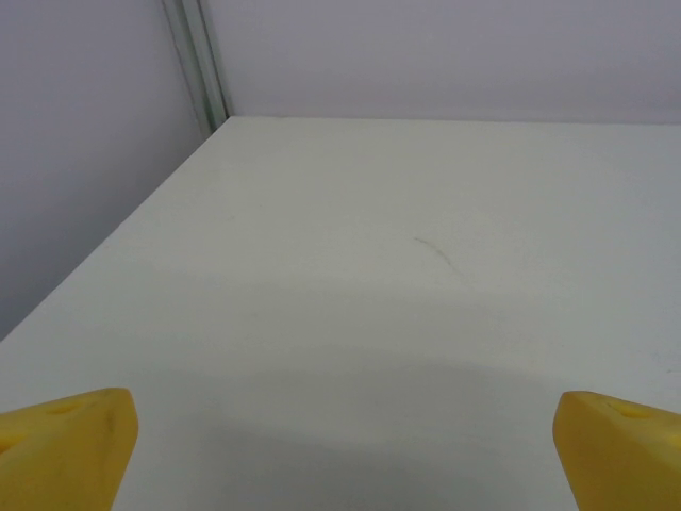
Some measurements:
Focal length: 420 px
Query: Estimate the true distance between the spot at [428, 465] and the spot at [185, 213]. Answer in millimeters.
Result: Estimated: 252mm.
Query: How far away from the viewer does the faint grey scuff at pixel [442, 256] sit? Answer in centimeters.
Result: Approximately 26.5cm.
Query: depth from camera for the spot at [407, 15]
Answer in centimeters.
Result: The camera is 38.7cm from the spot at [407, 15].
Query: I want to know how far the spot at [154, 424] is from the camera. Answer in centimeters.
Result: The spot at [154, 424] sits about 19.3cm away.
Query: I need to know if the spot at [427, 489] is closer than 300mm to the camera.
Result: yes
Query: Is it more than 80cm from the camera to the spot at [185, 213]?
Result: no
